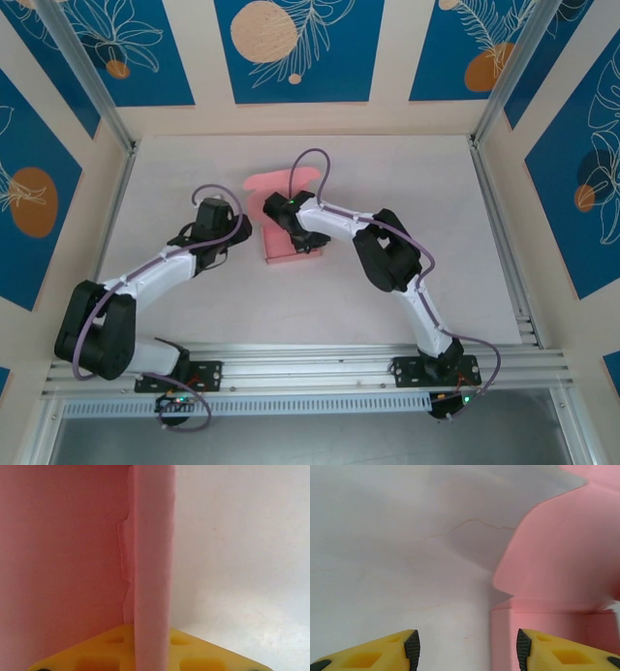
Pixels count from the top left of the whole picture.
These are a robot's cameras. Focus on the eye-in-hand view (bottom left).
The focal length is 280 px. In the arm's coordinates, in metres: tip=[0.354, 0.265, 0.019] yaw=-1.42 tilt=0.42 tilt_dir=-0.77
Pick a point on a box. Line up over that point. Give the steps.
Box: at (152, 554)
Spot straight below the gripper: (148, 635)
Gap right in the picture ≈ -0.013 m
Gap up in the picture ≈ 0.040 m
Picture right, in the arm's axes = (cos(yaw), sin(yaw)) = (cos(-1.42), sin(-1.42)) = (0.150, -0.989)
Picture up, in the arm's axes = (-sin(yaw), cos(yaw)) = (0.989, 0.150)
Move = gap right × picture right + gap up × picture up = -0.013 × (0.150, -0.989) + 0.040 × (0.989, 0.150) = (0.038, 0.019) m
New position = tip + move = (0.354, 0.265) + (0.038, 0.019) = (0.392, 0.284) m
Length of the move = √(0.038² + 0.019²) = 0.042 m
Lined up before the move (within 0.02 m)? 0.042 ≥ 0.02, so no
